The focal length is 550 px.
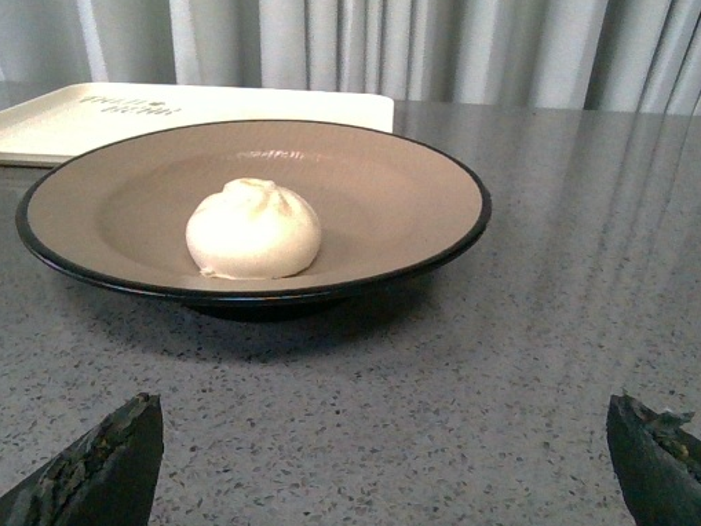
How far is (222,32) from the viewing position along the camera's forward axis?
0.678 meters

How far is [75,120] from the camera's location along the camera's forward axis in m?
0.566

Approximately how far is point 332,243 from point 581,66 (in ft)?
1.676

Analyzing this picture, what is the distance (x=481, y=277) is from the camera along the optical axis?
0.976ft

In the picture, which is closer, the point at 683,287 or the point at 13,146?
the point at 683,287

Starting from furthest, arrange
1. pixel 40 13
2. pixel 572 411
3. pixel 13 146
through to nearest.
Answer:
pixel 40 13, pixel 13 146, pixel 572 411

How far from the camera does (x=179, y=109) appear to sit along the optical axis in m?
0.609

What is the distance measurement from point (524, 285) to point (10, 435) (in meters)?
0.241

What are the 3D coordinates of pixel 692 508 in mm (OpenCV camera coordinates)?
(49, 35, 79)

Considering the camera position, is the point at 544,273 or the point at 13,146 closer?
the point at 544,273

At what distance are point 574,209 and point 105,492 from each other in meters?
0.377

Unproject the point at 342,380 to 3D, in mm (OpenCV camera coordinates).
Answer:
(-3, 47, 217)

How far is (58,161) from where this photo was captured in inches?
16.61

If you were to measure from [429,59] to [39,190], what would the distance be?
20.72 inches

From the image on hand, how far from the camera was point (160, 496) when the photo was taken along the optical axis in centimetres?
16.4

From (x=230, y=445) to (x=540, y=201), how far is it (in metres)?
0.301

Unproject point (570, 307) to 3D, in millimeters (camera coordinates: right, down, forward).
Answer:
(109, 22, 274)

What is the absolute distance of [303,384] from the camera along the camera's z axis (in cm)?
21.3

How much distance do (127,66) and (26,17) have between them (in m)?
0.151

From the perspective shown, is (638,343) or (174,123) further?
(174,123)

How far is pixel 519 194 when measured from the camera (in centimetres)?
41.3

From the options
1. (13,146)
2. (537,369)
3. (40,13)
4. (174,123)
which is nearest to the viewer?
(537,369)

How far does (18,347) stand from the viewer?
8.93 inches
